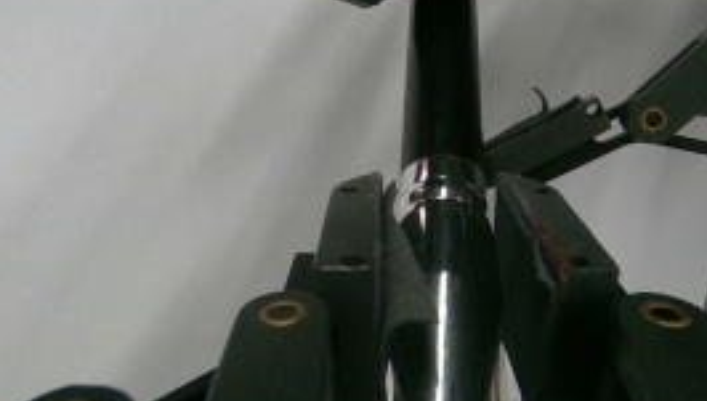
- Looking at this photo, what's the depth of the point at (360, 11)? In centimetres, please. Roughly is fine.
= 21
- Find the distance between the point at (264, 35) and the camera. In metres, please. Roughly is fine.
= 0.20
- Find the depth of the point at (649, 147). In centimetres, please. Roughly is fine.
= 21
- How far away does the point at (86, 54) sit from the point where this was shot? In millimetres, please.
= 195
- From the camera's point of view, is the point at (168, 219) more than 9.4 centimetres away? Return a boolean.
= True
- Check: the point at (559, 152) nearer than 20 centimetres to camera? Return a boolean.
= True
